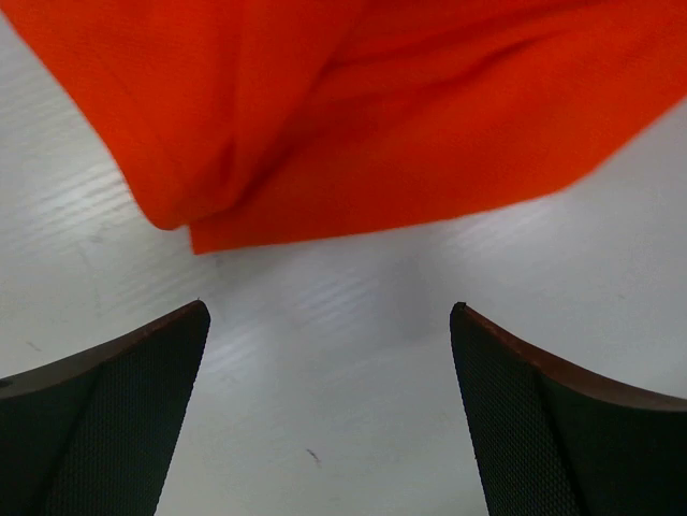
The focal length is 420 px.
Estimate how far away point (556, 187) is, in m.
0.206
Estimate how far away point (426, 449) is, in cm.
24.9
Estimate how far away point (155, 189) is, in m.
0.171
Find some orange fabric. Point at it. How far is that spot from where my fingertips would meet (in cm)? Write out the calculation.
Where the fingertips would meet: pixel (326, 309), depth ≈ 14.9 cm
Orange fabric: pixel (354, 118), depth ≈ 17.5 cm
Ahead = object depth - fingertip depth = 17.5 - 14.9 = 2.6 cm
Right of the fingertips ≈ 1.1 cm
Down from the fingertips ≈ -7.6 cm
Total distance = sqrt(ahead^2 + right^2 + down^2) = sqrt(2.6^2 + 1.1^2 + (-7.6)^2) = 8.1 cm
